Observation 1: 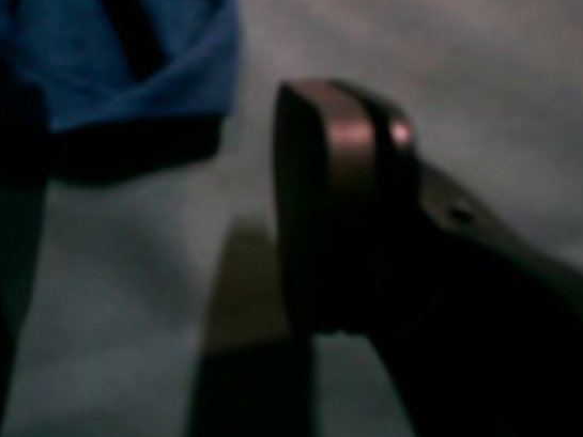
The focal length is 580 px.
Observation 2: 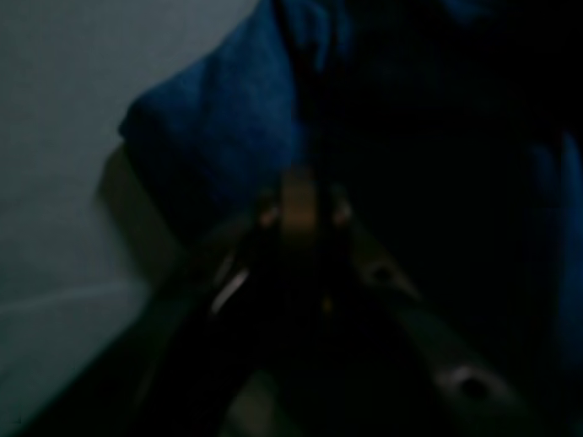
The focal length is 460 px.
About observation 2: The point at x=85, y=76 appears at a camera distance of 162 mm.
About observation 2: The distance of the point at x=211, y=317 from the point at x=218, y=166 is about 66 mm.
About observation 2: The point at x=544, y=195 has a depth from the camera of 153 mm.
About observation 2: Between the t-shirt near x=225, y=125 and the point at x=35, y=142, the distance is 66 mm.
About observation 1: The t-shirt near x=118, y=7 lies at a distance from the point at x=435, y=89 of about 73 mm.
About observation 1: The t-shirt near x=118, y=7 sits 127 mm from the camera.
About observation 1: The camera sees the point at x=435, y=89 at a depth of 131 mm.
